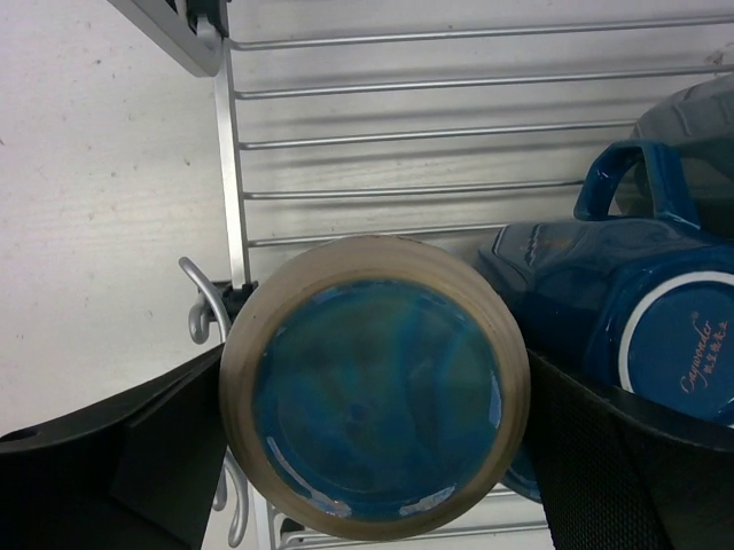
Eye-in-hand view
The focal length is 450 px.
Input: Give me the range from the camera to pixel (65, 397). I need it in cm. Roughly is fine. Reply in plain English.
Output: From the viewpoint of this photo, pixel (65, 397) is 27 cm away.
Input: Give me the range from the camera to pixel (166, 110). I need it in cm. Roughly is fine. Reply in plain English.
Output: From the viewpoint of this photo, pixel (166, 110) is 26 cm away.
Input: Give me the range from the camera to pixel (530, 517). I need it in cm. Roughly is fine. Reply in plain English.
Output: From the viewpoint of this photo, pixel (530, 517) is 29 cm away.
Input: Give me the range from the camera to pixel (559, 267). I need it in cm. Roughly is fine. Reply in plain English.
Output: From the viewpoint of this photo, pixel (559, 267) is 15 cm away.
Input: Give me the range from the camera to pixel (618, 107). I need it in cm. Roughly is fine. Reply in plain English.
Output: From the viewpoint of this photo, pixel (618, 107) is 26 cm away.
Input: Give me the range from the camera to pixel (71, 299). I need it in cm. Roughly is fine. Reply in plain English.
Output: From the viewpoint of this photo, pixel (71, 299) is 27 cm away.
